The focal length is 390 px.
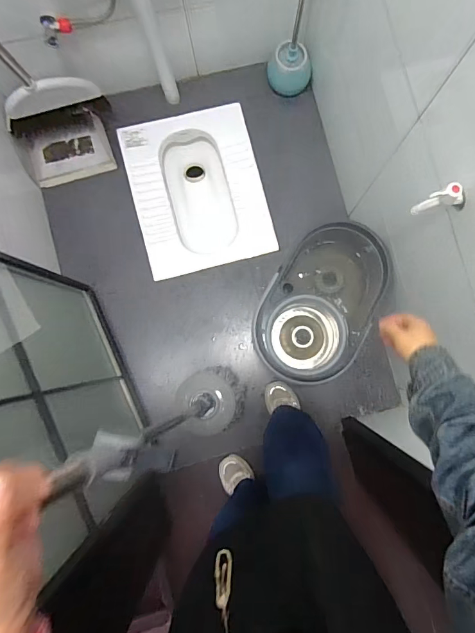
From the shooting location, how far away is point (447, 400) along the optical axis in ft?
1.35

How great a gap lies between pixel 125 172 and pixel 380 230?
0.89 meters

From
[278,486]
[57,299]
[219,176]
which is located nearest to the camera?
[278,486]

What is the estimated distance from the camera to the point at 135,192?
1.40 m

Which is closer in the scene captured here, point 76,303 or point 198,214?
point 76,303

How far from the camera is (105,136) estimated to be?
137.0 centimetres

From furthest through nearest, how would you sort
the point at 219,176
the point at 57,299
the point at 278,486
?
the point at 219,176 > the point at 57,299 > the point at 278,486

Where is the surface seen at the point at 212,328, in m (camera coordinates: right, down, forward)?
(-0.075, 0.040, 1.316)

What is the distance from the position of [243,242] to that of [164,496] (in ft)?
2.90

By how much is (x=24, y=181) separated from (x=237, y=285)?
2.474ft

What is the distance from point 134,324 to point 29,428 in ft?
2.19

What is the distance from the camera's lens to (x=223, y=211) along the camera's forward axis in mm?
1419

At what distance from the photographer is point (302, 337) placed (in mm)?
1079

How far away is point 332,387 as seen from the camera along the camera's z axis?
1.36 metres

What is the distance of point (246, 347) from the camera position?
51.82 inches

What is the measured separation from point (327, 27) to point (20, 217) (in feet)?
3.70

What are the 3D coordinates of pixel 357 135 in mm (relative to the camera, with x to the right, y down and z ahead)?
(409, -610, 1297)

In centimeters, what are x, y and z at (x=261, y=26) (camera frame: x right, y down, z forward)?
(9.8, -108.5, 147.8)

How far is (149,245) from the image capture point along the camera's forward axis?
4.519 ft

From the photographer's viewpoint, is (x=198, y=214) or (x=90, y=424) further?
(x=198, y=214)

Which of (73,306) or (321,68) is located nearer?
(73,306)

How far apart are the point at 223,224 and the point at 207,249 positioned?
113 mm

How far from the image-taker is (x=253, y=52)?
154.9 centimetres
